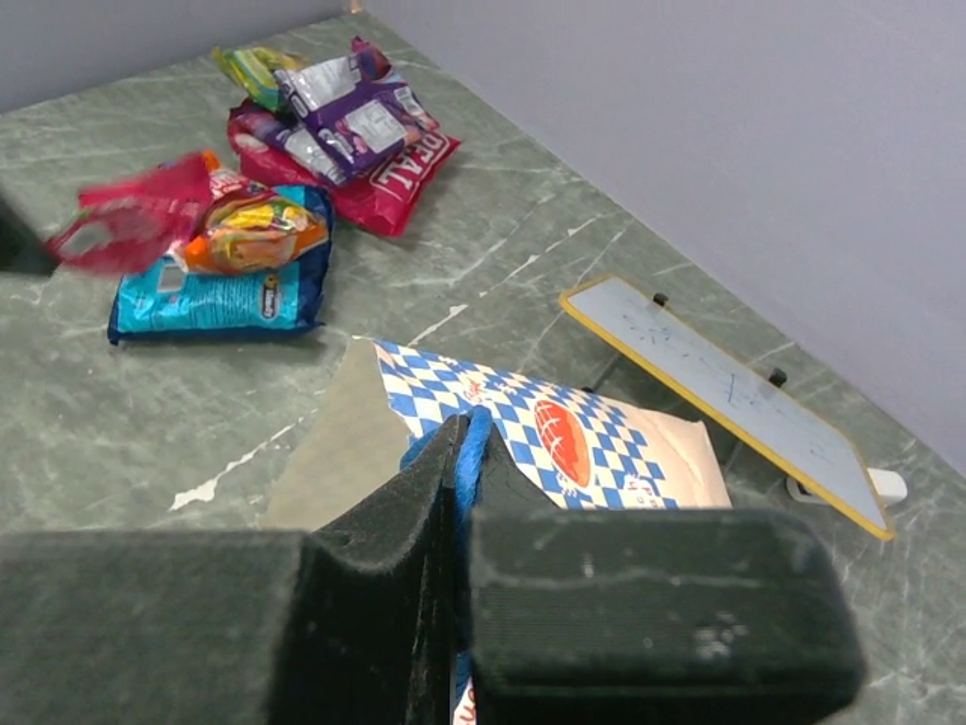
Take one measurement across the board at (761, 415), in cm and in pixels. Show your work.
Physical span: about 29.5 cm
Endpoints: (583, 286), (879, 500)
Apparent span = sqrt((879 - 583)^2 + (500 - 286)^2) = 365 px
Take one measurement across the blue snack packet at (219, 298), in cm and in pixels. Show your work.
Physical span: about 17.6 cm
Endpoints: (112, 311), (322, 286)
Apparent span = sqrt((322 - 112)^2 + (311 - 286)^2) = 211 px
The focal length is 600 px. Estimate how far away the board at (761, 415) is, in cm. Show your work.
Depth = focal length * physical span / apparent span = 600 * 29.5 / 365 = 48.5 cm
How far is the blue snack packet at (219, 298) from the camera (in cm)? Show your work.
Depth = focal length * physical span / apparent span = 600 * 17.6 / 211 = 50.0 cm
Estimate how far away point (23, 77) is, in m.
0.66
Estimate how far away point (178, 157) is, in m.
0.65
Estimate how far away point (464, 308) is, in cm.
61.7
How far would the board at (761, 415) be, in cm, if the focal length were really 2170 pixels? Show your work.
Depth = focal length * physical span / apparent span = 2170 * 29.5 / 365 = 175.4 cm
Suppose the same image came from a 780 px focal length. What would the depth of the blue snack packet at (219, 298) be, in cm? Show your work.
Depth = focal length * physical span / apparent span = 780 * 17.6 / 211 = 65.1 cm
